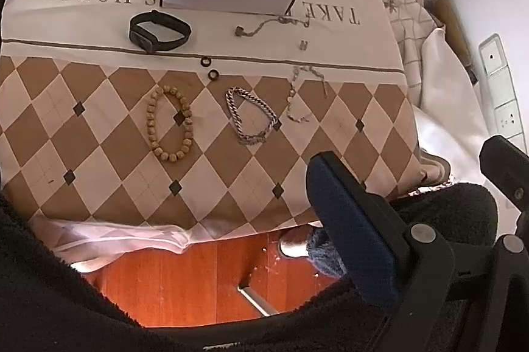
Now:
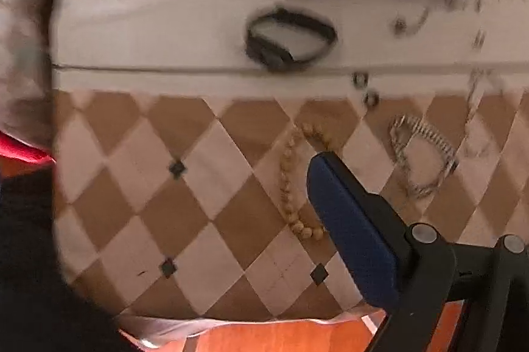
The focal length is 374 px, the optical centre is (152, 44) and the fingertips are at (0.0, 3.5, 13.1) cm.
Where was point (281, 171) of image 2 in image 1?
[147, 113]
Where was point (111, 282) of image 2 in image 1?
[28, 189]
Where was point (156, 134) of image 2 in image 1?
[67, 86]
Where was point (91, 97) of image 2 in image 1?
[24, 60]
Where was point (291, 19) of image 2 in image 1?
[161, 20]
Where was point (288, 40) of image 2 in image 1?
[157, 31]
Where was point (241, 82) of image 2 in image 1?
[126, 57]
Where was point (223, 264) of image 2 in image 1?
[107, 176]
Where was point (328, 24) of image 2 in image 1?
[185, 24]
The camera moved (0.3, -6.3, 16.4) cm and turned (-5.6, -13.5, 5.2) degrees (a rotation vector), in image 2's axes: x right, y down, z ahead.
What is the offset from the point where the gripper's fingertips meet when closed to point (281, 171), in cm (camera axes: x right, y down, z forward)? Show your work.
Match in image 1: (147, 113)
Lens distortion: too large to triangulate
Estimated depth: about 26.6 cm
Right of the camera: about 10.0 cm
Down from the camera: about 9.9 cm
Offset = (right, down, depth) - fingertips = (10.0, 9.9, 26.6) - (0.0, 3.5, 13.1) = (10.0, 6.4, 13.5) cm
Would the fingertips close on that exact spot? no
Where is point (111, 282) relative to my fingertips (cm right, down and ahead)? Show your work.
Match in image 1: (28, 189)
Lens distortion: too large to triangulate
Estimated depth: about 26.3 cm
Right of the camera: about -3.4 cm
Down from the camera: about 19.8 cm
Offset = (right, down, depth) - fingertips = (-3.4, 19.8, 26.3) - (0.0, 3.5, 13.1) = (-3.4, 16.3, 13.2) cm
Would the fingertips close on that exact spot? no
